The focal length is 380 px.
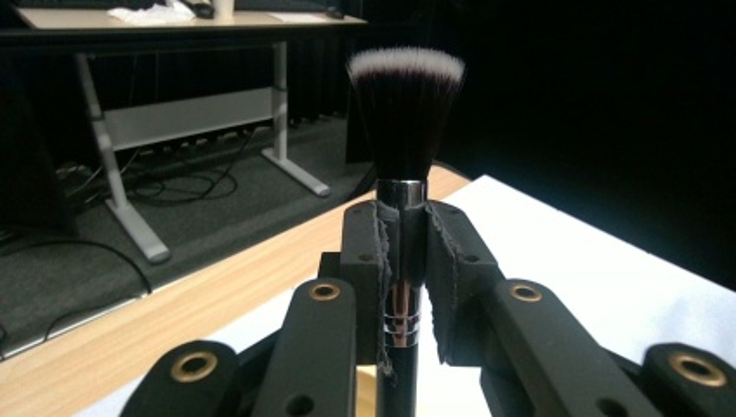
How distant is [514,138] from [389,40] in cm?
69.2

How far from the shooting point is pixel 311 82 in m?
2.356

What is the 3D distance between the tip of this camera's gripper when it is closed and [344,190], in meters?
1.791

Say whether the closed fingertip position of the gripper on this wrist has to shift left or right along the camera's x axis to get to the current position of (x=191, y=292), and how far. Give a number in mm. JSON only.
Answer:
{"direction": "left", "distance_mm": 193}

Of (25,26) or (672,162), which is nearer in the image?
(672,162)

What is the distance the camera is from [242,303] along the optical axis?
1.271 ft

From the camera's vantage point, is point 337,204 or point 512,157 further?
point 337,204

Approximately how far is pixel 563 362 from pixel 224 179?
1.945 meters

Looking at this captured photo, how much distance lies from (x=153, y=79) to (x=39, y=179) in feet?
2.048

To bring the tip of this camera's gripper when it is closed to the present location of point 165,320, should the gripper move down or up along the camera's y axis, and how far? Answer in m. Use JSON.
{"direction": "down", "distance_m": 0.100}

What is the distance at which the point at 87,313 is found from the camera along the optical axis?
1170mm

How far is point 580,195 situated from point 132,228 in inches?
59.14

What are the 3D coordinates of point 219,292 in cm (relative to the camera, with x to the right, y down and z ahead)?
(-15.6, 8.8, 39.5)

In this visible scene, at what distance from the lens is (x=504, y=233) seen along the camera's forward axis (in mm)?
506

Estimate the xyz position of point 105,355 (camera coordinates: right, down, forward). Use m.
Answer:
(-0.228, 0.127, 0.324)

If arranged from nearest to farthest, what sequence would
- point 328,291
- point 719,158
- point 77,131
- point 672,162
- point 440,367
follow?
point 328,291 < point 440,367 < point 719,158 < point 672,162 < point 77,131

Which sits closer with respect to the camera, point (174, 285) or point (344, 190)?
point (174, 285)

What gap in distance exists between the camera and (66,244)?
1.389 metres

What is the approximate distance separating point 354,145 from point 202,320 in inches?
56.31

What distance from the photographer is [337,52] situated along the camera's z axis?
2.357m

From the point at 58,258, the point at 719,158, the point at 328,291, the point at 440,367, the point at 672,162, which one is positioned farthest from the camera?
the point at 58,258

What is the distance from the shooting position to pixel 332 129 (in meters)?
2.475

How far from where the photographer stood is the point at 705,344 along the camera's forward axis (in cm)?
38.6

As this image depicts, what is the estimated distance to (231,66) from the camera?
1735mm

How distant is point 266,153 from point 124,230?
799mm

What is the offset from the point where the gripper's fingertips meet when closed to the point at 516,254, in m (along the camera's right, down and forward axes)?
(0.177, 0.050, 0.359)

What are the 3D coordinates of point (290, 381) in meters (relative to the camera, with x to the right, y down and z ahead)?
(-0.010, 0.023, 0.050)
